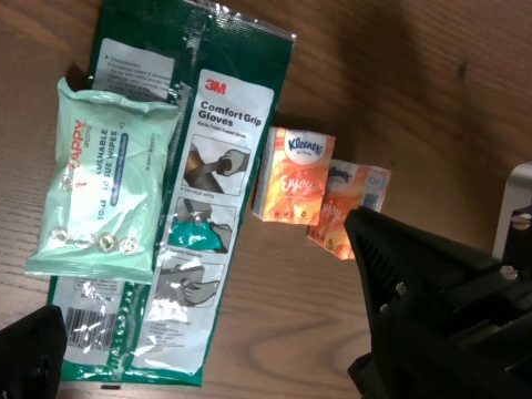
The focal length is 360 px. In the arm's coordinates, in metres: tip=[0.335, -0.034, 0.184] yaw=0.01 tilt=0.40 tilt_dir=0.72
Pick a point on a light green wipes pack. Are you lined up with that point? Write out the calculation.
Light green wipes pack: at (114, 131)
Where the gripper would land: (144, 204)
Gap right in the image ~ -0.018 m
Gap up in the image ~ 0.049 m
Image right, in the arm's axes = (cos(yaw), sin(yaw)) = (cos(0.01), sin(0.01)) = (1.000, 0.010)
Image up, in the arm's axes = (-sin(yaw), cos(yaw)) = (-0.010, 1.000)
Move = gap right * image right + gap up * image up = -0.018 * (1.000, 0.010) + 0.049 * (-0.010, 1.000) = (-0.018, 0.049) m
Goal = tip + move = (0.335, -0.034) + (-0.018, 0.049) = (0.317, 0.015) m
Distance to move = sqrt((-0.018)**2 + 0.049**2) = 0.052 m
Lined up (within 0.02 m)? 0.052 >= 0.02, so no
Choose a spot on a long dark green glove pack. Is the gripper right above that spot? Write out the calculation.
Long dark green glove pack: at (190, 55)
Where the gripper would land: (144, 204)
Gap right in the image ~ 0.036 m
Gap up in the image ~ 0.101 m
Image right, in the arm's axes = (cos(yaw), sin(yaw)) = (cos(0.01), sin(0.01)) = (1.000, 0.010)
Image up, in the arm's axes = (-sin(yaw), cos(yaw)) = (-0.010, 1.000)
Move = gap right * image right + gap up * image up = 0.036 * (1.000, 0.010) + 0.101 * (-0.010, 1.000) = (0.035, 0.101) m
Goal = tip + move = (0.335, -0.034) + (0.035, 0.101) = (0.370, 0.067) m
Distance to move = sqrt(0.035**2 + 0.101**2) = 0.107 m
Lined up (within 0.02 m)? 0.107 >= 0.02, so no
